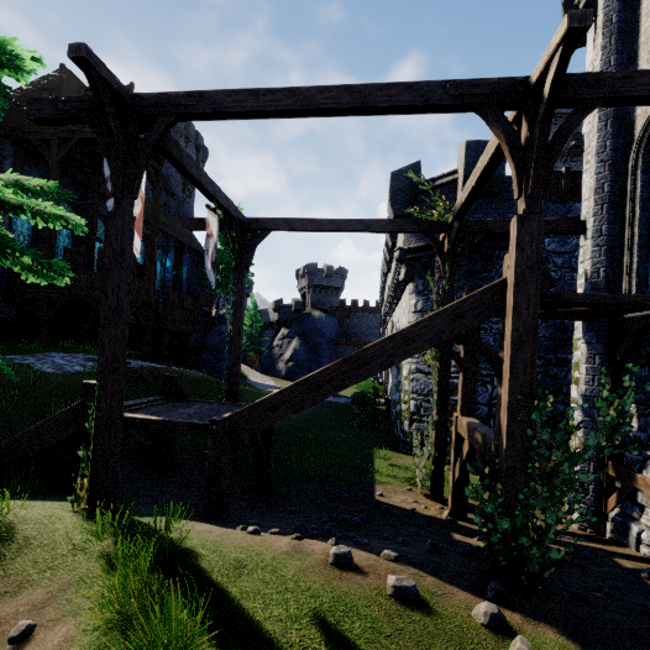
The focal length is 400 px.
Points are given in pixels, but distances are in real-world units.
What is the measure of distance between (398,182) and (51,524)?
52.0ft

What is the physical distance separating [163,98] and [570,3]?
40.4 feet

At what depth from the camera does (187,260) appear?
39948 mm

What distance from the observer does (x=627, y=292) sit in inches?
347

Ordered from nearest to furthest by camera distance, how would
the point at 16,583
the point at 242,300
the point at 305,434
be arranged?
the point at 16,583, the point at 242,300, the point at 305,434

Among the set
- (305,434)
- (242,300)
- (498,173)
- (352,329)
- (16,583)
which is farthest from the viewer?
(352,329)

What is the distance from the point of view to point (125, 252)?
6.23 m

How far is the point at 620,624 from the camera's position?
451 centimetres

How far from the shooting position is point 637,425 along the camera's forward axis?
829 centimetres

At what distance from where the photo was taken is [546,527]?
5.20 metres

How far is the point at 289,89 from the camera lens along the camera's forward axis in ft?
20.0

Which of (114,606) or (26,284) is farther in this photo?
(26,284)

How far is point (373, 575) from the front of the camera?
4556mm

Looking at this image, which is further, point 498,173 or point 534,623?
point 498,173

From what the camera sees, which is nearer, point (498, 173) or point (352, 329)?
point (498, 173)

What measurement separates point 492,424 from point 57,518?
43.6 feet

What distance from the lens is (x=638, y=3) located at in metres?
9.50

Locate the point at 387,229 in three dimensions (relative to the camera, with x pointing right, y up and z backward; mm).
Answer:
(1773, 2722, -11584)

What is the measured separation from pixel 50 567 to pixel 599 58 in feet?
46.9

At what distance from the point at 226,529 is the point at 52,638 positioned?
237cm

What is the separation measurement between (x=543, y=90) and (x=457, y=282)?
9894 mm

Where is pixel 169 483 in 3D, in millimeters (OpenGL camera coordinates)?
(-3760, -3849, -9246)

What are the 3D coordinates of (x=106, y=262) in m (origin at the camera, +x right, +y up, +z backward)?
(-3.46, 0.98, -6.22)
